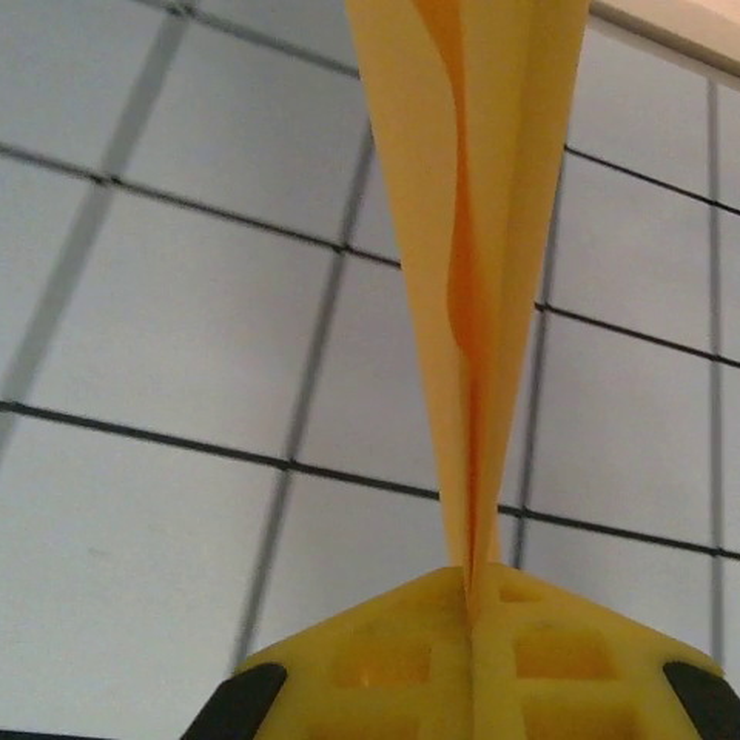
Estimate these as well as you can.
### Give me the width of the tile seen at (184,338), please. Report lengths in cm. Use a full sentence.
A gripper closing on the tile seen at (184,338) needs an opening of about 9.0 cm.

